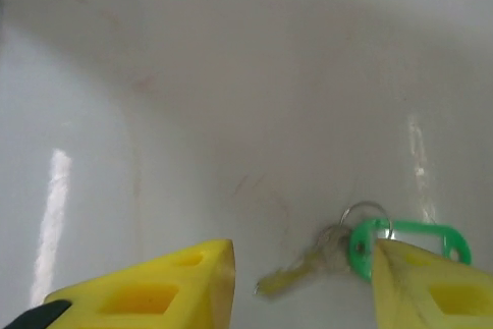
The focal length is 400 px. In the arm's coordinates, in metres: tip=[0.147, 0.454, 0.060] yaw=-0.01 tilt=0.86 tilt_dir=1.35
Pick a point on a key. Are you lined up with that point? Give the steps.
Key: at (328, 253)
Spot straight below the gripper: (271, 261)
Offset right in the image ≈ 0.020 m
Offset up in the image ≈ 0.003 m
Image right, in the arm's axes = (cos(yaw), sin(yaw)) = (cos(-0.01), sin(-0.01)) = (1.000, -0.010)
Image up, in the arm's axes = (-sin(yaw), cos(yaw)) = (0.010, 1.000)
Move = offset right · image right + offset up · image up = 0.020 · (1.000, -0.010) + 0.003 · (0.010, 1.000) = (0.020, 0.003) m
Goal = tip + move = (0.147, 0.454) + (0.020, 0.003) = (0.167, 0.457) m
Length of the move = √(0.020² + 0.003²) = 0.02022 m
Lined up (within 0.02 m)? 0.02022 ≥ 0.02, so no
